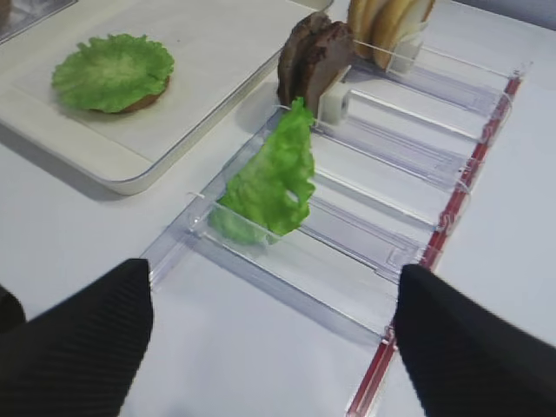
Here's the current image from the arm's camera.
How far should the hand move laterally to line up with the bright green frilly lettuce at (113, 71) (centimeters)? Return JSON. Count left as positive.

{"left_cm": 16.4}

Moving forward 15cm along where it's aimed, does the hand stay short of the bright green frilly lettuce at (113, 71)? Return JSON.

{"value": true}

